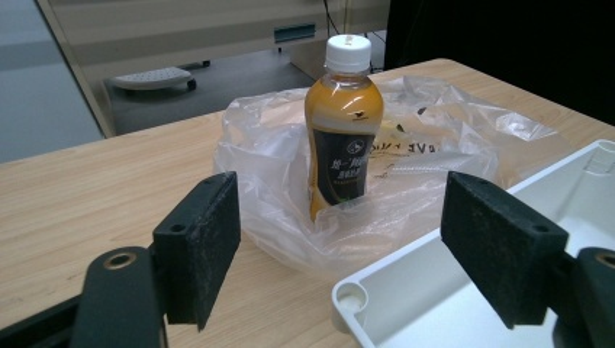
width (the white cap at (348, 47)): 3 centimetres
direct distance the white cap at (348, 47)–the bottle at (344, 105): 4 centimetres
depth of the white cap at (348, 47): 20 centimetres
